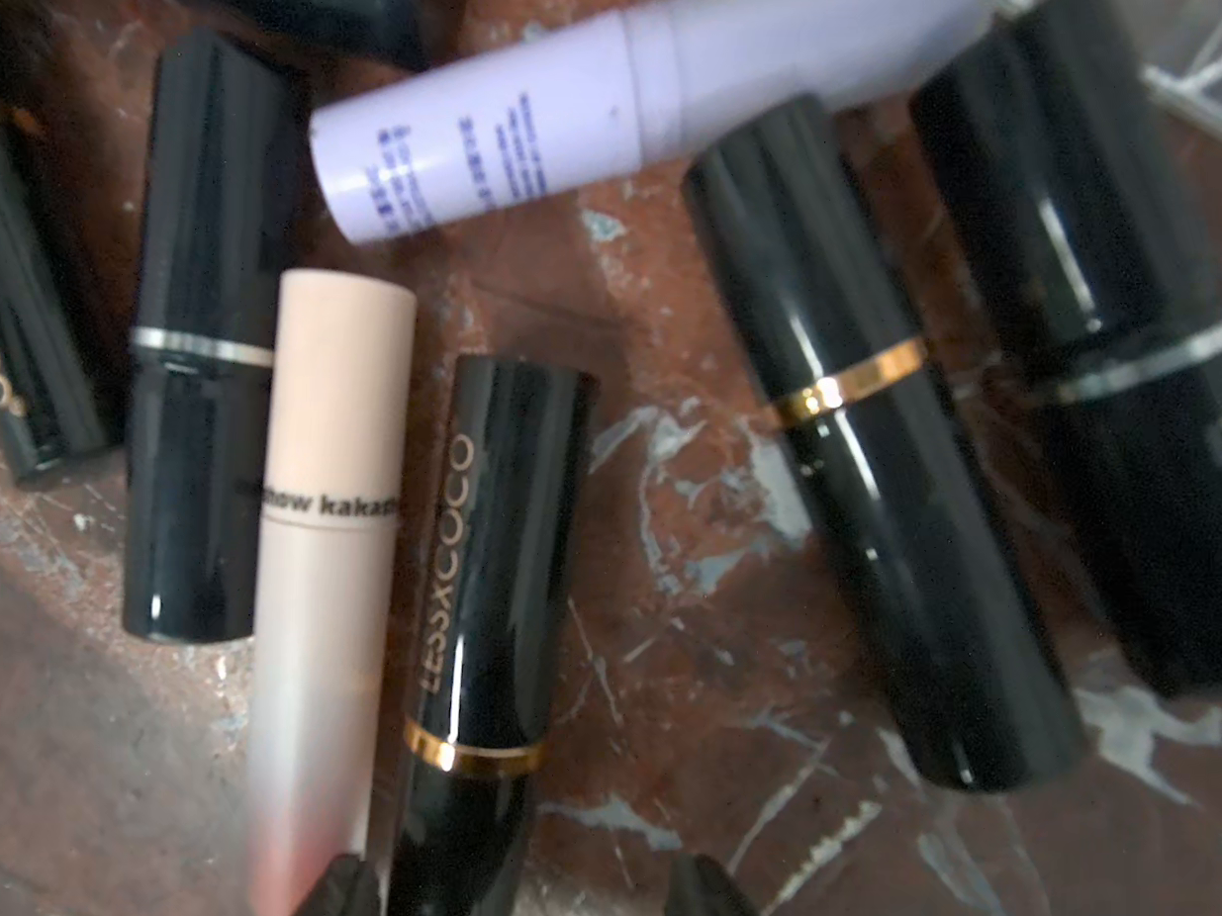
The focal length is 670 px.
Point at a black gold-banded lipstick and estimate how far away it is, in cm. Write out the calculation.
Pixel: (486, 662)
Edges: (423, 662), (556, 680)
Apparent span = sqrt((556 - 423)**2 + (680 - 662)**2) = 134 px
Physical span ~ 1.8 cm
Depth = focal length * physical span / apparent span = 670 * 1.8 / 134 = 9.0 cm
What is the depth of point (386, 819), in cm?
11.1
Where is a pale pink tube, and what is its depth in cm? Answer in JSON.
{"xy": [328, 541], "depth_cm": 8.9}
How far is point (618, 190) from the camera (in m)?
0.096
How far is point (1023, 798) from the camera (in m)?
0.095
